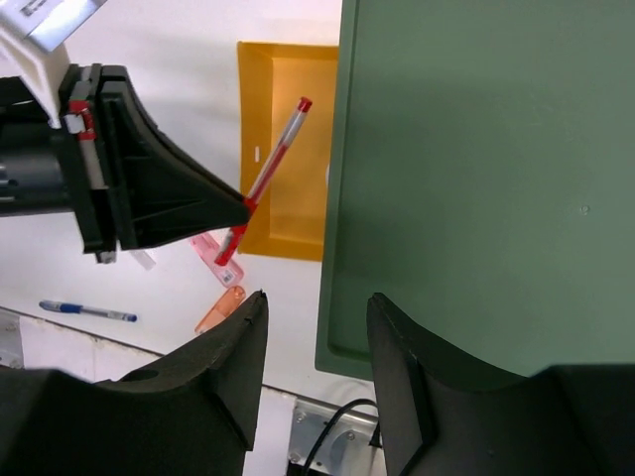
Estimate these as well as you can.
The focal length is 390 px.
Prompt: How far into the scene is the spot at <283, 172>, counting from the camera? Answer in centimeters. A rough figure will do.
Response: roughly 40 cm

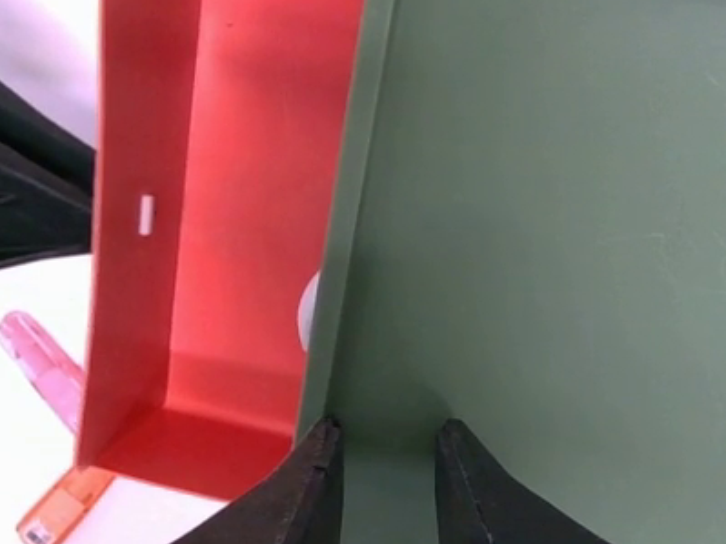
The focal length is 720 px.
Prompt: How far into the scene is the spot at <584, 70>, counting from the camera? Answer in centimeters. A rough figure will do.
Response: roughly 13 cm

